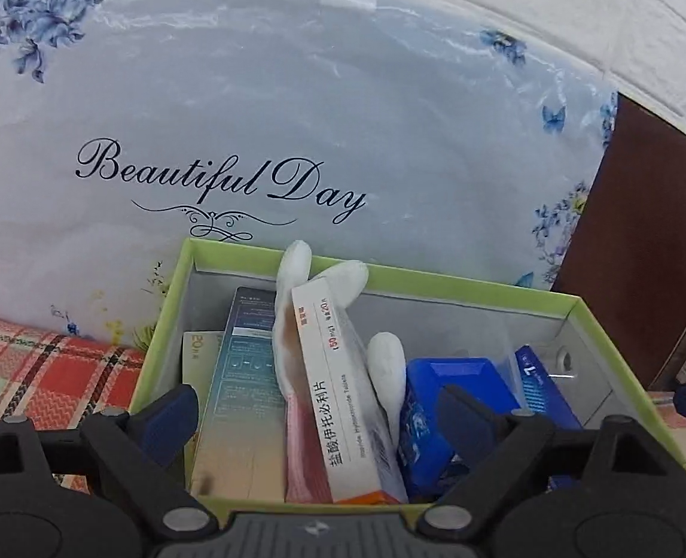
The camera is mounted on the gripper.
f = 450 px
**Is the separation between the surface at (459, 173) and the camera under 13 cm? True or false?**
false

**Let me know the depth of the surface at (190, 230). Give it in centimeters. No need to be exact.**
Roughly 25 cm.

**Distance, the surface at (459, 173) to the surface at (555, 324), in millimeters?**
I get 142 mm.

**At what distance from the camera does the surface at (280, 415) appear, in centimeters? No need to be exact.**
Somewhere near 18 cm.

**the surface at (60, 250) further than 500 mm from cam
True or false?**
false

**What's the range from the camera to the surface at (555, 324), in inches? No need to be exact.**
12 in from the camera.

